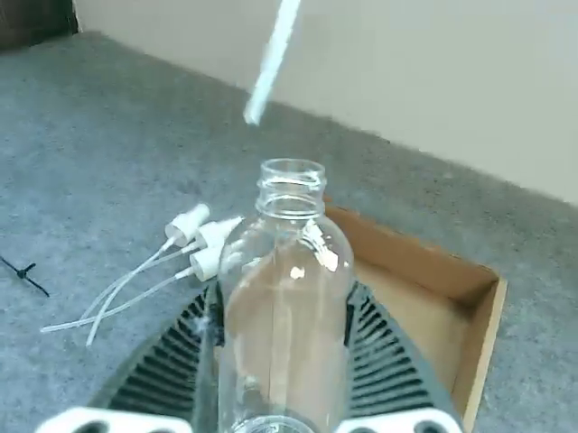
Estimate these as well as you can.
From the viewpoint, pixel [396, 183] is farther than pixel [181, 329] by approximately thirty-two centimetres.
The upright bottle at pixel [284, 299] lies at roughly eleven centimetres from the camera.
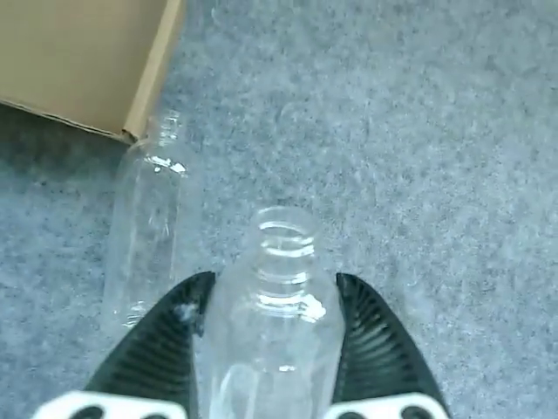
From the viewpoint, pixel [482, 320] is farther than pixel [86, 401] by approximately twenty centimetres.
The cardboard box at pixel [86, 51] lies at roughly twenty-one centimetres from the camera.
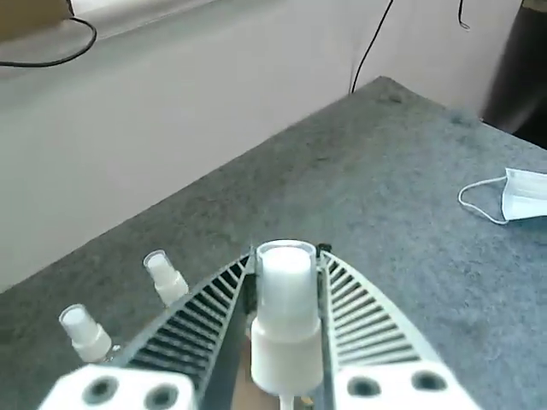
Pixel [514, 357] lies at roughly thirty-seven centimetres from the camera.
